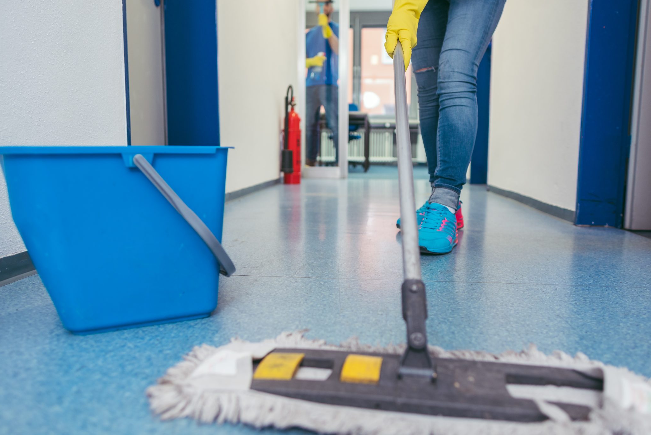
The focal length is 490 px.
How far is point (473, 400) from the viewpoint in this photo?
45 centimetres

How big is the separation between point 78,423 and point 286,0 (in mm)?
4083

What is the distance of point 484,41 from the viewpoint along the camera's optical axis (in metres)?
1.28

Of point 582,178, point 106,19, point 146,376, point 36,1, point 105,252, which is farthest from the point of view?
point 582,178

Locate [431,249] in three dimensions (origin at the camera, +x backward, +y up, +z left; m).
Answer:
(-1.23, -0.08, -0.27)

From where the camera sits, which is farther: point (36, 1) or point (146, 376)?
point (36, 1)

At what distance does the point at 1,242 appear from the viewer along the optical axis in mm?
922

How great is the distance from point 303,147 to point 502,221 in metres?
2.86

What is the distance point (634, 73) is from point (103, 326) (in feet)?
5.66

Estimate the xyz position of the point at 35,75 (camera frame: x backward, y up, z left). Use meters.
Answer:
(-0.97, 0.28, 0.57)

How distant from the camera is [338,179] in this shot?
14.2 ft

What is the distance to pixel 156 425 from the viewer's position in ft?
1.51

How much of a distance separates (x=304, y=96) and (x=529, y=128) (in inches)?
99.8

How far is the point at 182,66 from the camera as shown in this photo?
226 cm

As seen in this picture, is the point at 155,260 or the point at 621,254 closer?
the point at 155,260

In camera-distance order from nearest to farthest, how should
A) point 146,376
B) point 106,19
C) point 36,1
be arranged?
point 146,376 → point 36,1 → point 106,19

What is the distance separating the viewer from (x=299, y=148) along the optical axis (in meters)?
3.82

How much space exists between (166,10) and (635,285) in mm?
2142

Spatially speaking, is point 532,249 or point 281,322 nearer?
point 281,322

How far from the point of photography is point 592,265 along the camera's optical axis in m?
1.12

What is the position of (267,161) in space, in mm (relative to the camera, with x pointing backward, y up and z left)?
(-3439, 391, 408)

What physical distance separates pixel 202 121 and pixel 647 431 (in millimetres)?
2135

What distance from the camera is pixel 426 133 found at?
1490mm
